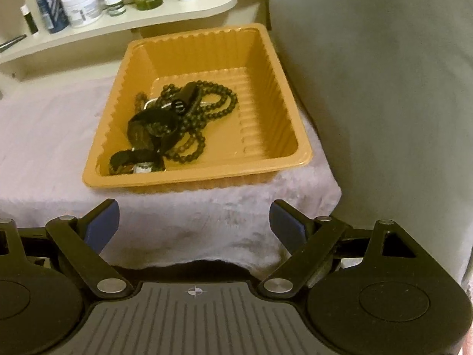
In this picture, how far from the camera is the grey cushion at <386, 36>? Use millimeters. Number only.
212

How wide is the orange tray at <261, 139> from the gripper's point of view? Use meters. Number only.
0.215

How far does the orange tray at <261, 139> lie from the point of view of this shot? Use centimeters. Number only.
33.9

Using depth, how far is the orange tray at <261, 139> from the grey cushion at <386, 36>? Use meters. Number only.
0.188

